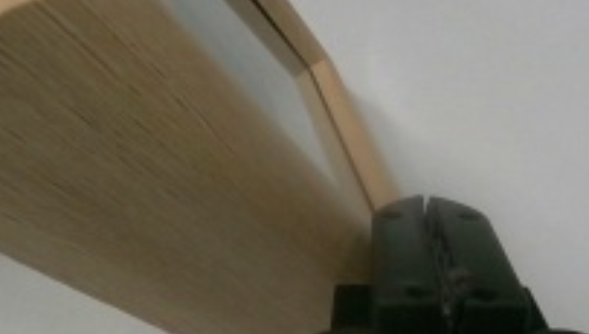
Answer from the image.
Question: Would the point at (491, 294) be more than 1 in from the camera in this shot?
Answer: Yes

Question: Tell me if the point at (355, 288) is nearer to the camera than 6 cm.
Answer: No

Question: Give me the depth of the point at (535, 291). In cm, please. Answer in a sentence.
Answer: From where the picture was taken, the point at (535, 291) is about 15.8 cm away.

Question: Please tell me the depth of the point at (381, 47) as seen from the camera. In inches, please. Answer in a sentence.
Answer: The depth of the point at (381, 47) is 9.4 in.

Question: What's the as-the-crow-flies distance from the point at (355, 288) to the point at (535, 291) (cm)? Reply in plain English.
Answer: Straight-line distance, the point at (355, 288) to the point at (535, 291): 9.1 cm.

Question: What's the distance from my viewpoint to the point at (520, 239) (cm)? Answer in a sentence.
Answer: In this image, the depth of the point at (520, 239) is roughly 17.0 cm.

